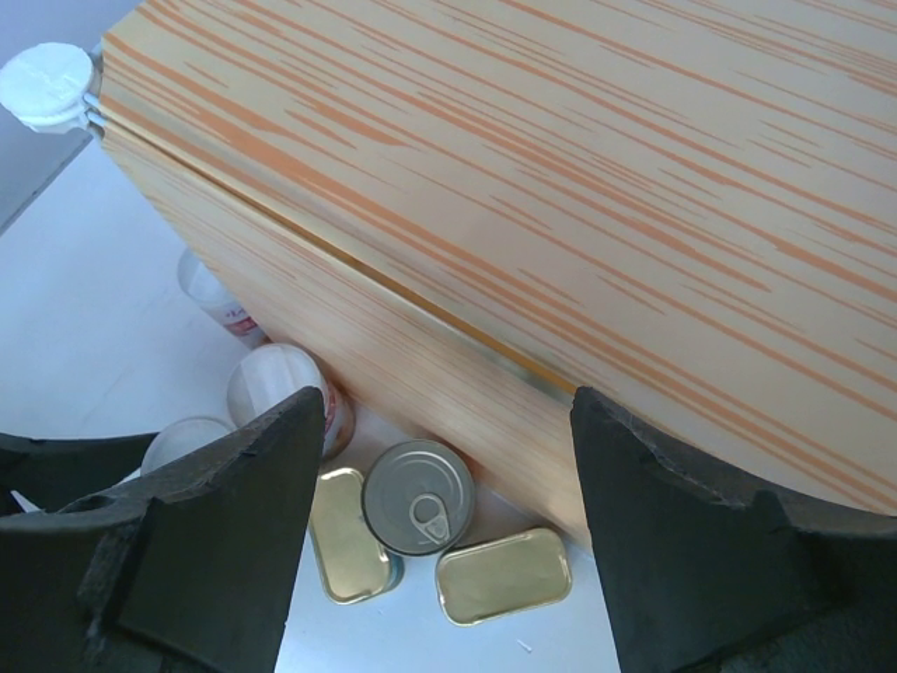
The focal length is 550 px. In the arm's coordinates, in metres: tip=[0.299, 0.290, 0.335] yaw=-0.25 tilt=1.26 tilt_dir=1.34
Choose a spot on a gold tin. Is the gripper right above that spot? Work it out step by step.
Gold tin: at (515, 574)
Spot straight below the gripper: (466, 483)
Error right in the picture ≈ 0.032 m
Error up in the picture ≈ -0.058 m
Picture right, in the arm's axes = (cos(yaw), sin(yaw)) = (cos(-0.25), sin(-0.25)) = (0.969, -0.247)
Picture up, in the arm's axes = (-sin(yaw), cos(yaw)) = (0.247, 0.969)
Move = error right · picture right + error up · picture up = 0.032 · (0.969, -0.247) + (-0.058) · (0.247, 0.969) = (0.017, -0.064) m
New position = tip + move = (0.299, 0.290) + (0.017, -0.064) = (0.316, 0.226) m
Distance to move = √(0.017² + (-0.064)²) = 0.066 m
Lined up (within 0.02 m)? 0.066 ≥ 0.02, so no
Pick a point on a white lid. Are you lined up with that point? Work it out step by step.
White lid: at (45, 83)
Spot straight below the gripper: (466, 483)
Error right in the picture ≈ -0.153 m
Error up in the picture ≈ 0.125 m
Picture right, in the arm's axes = (cos(yaw), sin(yaw)) = (cos(-0.25), sin(-0.25)) = (0.969, -0.247)
Picture up, in the arm's axes = (-sin(yaw), cos(yaw)) = (0.247, 0.969)
Move = error right · picture right + error up · picture up = -0.153 · (0.969, -0.247) + 0.125 · (0.247, 0.969) = (-0.117, 0.159) m
New position = tip + move = (0.299, 0.290) + (-0.117, 0.159) = (0.182, 0.449) m
Distance to move = √((-0.117)² + 0.159²) = 0.197 m
Lined up (within 0.02 m)? 0.197 ≥ 0.02, so no
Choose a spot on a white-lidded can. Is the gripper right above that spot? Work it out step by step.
White-lidded can: at (201, 286)
Spot straight below the gripper: (466, 483)
Error right in the picture ≈ -0.195 m
Error up in the picture ≈ 0.140 m
Picture right, in the arm's axes = (cos(yaw), sin(yaw)) = (cos(-0.25), sin(-0.25)) = (0.969, -0.247)
Picture up, in the arm's axes = (-sin(yaw), cos(yaw)) = (0.247, 0.969)
Move = error right · picture right + error up · picture up = -0.195 · (0.969, -0.247) + 0.140 · (0.247, 0.969) = (-0.154, 0.184) m
New position = tip + move = (0.299, 0.290) + (-0.154, 0.184) = (0.145, 0.474) m
Distance to move = √((-0.154)² + 0.184²) = 0.240 m
Lined up (within 0.02 m)? 0.240 ≥ 0.02, so no
